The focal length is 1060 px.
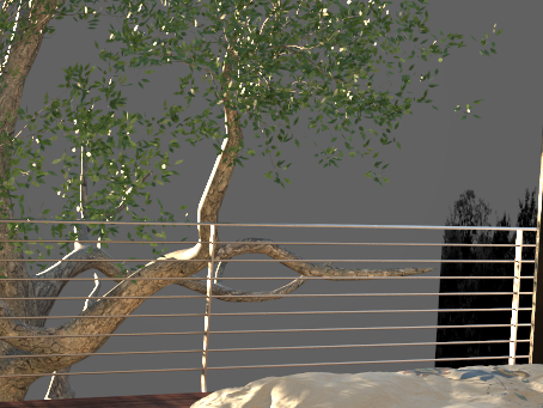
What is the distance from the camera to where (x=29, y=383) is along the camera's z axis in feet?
40.4

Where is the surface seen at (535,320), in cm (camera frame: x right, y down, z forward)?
(107, 47, 431)

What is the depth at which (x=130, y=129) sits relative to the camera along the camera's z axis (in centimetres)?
763

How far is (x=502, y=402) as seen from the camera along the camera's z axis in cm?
277

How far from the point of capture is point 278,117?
280 inches

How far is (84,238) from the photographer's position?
14428 millimetres

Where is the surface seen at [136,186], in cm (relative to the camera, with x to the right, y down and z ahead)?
(-102, -14, 816)

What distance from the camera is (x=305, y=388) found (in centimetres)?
285

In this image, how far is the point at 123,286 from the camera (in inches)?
455

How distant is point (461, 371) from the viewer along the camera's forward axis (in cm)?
309

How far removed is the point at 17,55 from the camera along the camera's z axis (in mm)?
12448

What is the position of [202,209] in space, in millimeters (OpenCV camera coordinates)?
(-661, 49, 10346)
